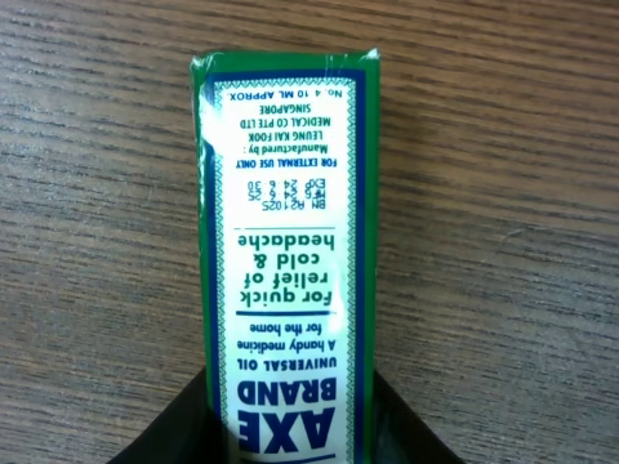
Q: What distance is pixel column 298, row 217 from the camera at, in meters? No need to be exact. Digits only.
A: 0.07
Q: What's the depth of pixel column 455, row 70 in this frame, in meters? No need to be exact. Digits only.
A: 0.10
Q: What depth would a depth sensor at the camera report for pixel column 418, row 34, in meters? No need to be exact. Digits only.
A: 0.10
Q: Please report the distance between the lens and pixel column 339, row 205. (Unit: meters) No need to be exact. Digits only.
A: 0.07
Q: From this vantage point, how far off is pixel column 315, row 275, in meters? No need to be exact. Digits only.
A: 0.07
Q: Determine the distance from pixel column 150, row 281 to pixel column 418, row 34. (Unit: meters) No need to be exact. Digits only.
A: 0.08
Q: At what distance from the camera does pixel column 578, row 303 appear, in meters? No need to be exact. Digits only.
A: 0.10
Q: distance from camera to pixel column 150, row 281, in meters? No need to be exact. Digits only.
A: 0.10
